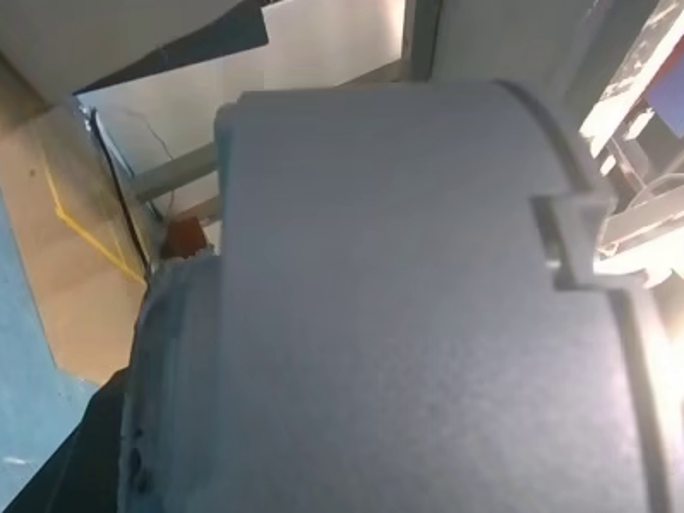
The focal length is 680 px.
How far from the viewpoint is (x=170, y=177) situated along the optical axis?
992 mm

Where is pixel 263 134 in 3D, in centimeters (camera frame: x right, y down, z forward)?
(-0.8, -1.2, 7.1)

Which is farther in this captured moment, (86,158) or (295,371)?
(86,158)

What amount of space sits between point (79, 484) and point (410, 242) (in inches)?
1.64

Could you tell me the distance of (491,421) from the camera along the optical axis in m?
0.06

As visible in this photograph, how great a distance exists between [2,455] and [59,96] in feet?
1.54

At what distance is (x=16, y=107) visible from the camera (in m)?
0.55

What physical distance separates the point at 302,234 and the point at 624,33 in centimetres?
51.8

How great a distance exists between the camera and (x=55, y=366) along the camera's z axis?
387 millimetres

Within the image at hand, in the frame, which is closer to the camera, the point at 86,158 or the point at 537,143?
the point at 537,143

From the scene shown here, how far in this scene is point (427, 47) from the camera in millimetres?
818

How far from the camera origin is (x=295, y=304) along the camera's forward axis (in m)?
0.06

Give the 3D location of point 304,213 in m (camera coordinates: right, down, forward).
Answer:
(-0.004, -0.004, 0.065)

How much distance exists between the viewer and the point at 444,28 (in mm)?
776

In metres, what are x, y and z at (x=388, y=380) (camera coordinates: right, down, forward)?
(0.004, 0.011, 0.060)

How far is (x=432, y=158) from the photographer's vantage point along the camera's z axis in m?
0.07

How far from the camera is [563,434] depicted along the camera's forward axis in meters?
0.06

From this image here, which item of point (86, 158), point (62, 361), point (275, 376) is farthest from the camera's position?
point (86, 158)

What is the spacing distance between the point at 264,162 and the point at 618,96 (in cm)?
57.4

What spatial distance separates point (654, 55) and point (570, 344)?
548 millimetres

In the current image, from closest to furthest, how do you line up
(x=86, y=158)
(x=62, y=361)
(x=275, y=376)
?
1. (x=275, y=376)
2. (x=62, y=361)
3. (x=86, y=158)
